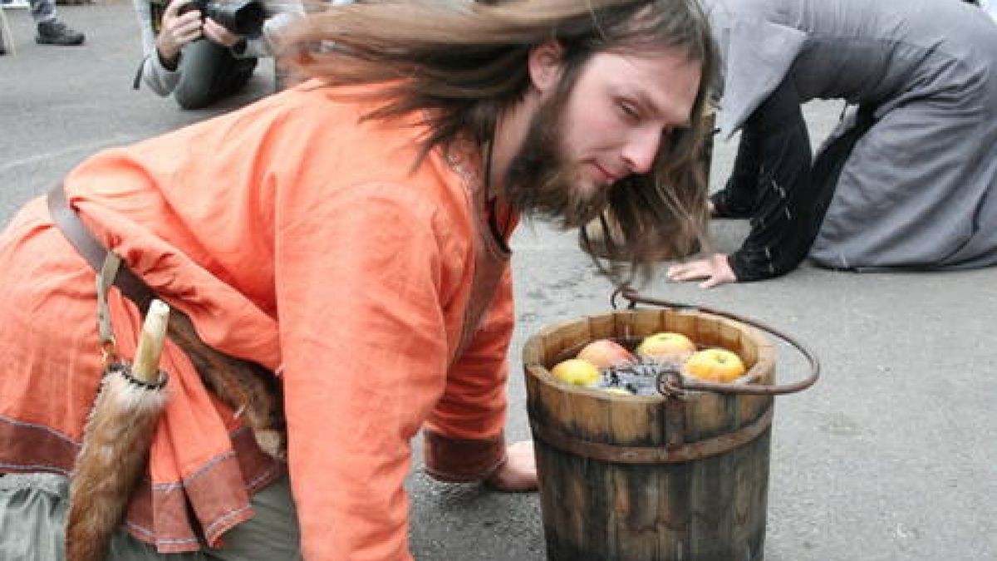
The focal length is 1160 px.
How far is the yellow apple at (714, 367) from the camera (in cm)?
198.6
